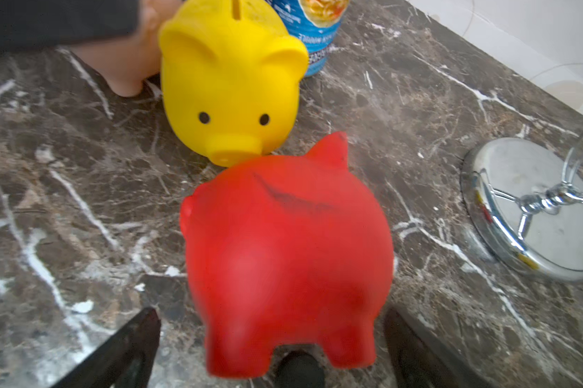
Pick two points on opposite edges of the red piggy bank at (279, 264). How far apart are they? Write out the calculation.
True size ≈ 9.7 cm
Opposite edges: (189, 284), (391, 240)
Apparent size = √((391 - 189)² + (284 - 240)²) = 207 px
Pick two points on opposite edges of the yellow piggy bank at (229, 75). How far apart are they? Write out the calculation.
True size ≈ 9.8 cm
Opposite edges: (171, 126), (285, 28)
Apparent size = √((285 - 171)² + (126 - 28)²) = 150 px
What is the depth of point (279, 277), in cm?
9.3
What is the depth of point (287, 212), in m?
0.101
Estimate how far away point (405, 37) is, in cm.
33.0
